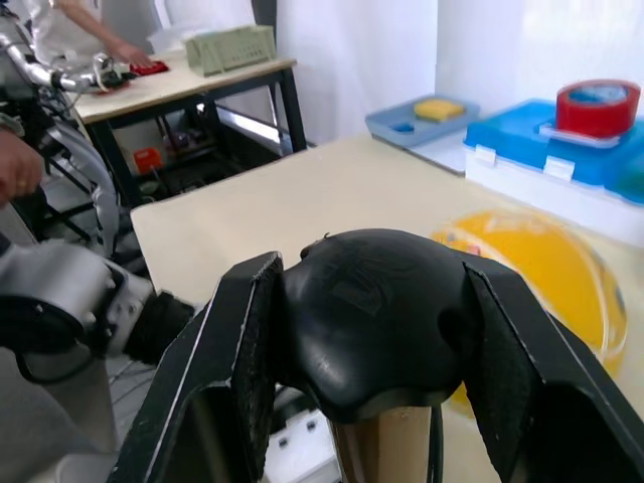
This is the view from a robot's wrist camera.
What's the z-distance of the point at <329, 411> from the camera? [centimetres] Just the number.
6.7
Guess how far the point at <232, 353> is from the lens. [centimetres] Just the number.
6.1
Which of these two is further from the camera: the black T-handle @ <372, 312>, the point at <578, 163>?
point at <578, 163>
